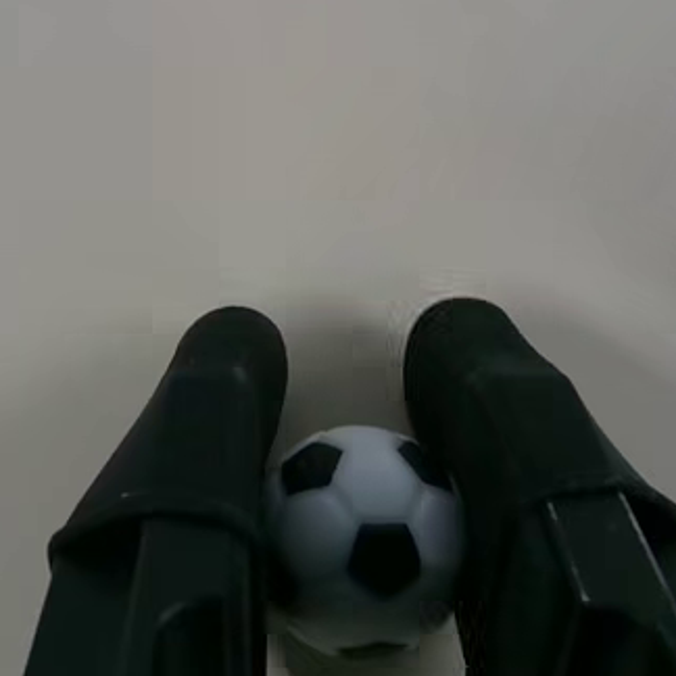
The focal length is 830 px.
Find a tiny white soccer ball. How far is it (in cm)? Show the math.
Location: (368, 535)
Opposite edges: (365, 428), (365, 656)
Apparent size = 656 - 428 = 228 px
True size ≈ 2.1 cm
Depth = focal length * true size / apparent size = 830 * 2.1 / 228 = 7.6 cm
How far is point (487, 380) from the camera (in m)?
0.073
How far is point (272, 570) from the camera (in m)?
0.076
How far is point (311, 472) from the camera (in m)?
0.077
